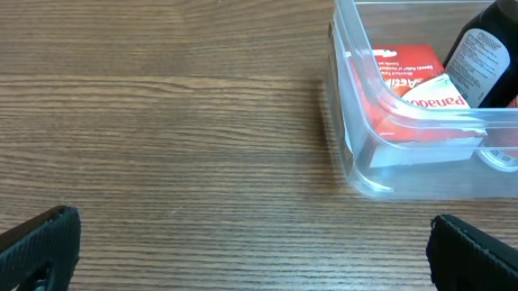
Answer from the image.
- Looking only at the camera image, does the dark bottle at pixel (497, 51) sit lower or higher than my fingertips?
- higher
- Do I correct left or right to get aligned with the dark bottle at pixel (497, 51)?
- right
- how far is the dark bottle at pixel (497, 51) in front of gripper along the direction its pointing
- roughly 5.9 in
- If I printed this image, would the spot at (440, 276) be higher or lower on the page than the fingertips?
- lower
